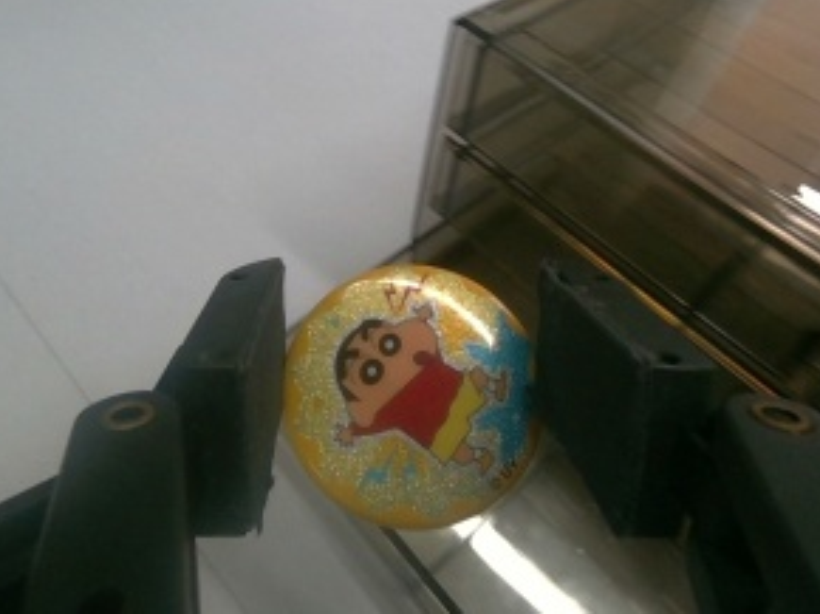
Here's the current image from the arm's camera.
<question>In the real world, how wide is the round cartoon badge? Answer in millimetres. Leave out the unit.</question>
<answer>33</answer>
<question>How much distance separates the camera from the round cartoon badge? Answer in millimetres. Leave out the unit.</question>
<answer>83</answer>
